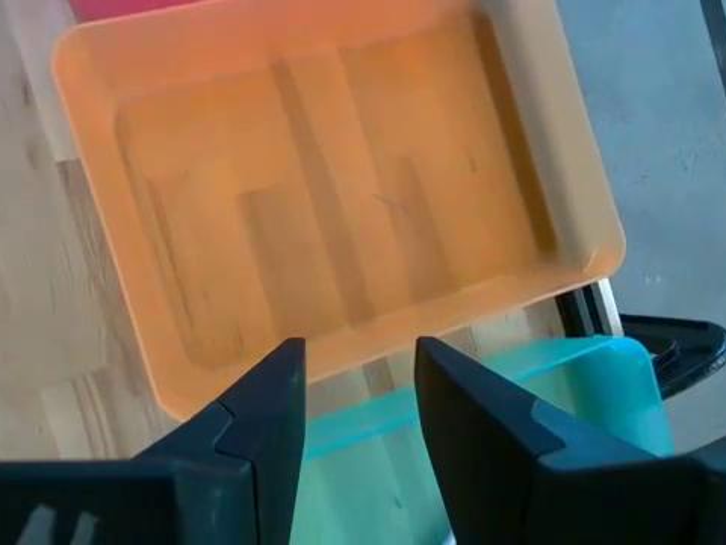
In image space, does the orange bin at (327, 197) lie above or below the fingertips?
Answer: above
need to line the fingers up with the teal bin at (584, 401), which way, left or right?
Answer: right
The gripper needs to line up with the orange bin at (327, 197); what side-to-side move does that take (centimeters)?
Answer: left 0.8
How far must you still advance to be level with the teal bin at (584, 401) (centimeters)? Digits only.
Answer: 17.8
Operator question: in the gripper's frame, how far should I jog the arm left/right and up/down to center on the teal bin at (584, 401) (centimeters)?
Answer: right 16.3, down 13.8
